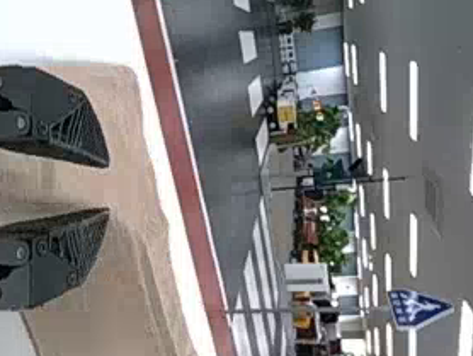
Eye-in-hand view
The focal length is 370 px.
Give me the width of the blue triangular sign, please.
0.49 m
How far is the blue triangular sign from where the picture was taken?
It's roughly 3.08 m from the lens.
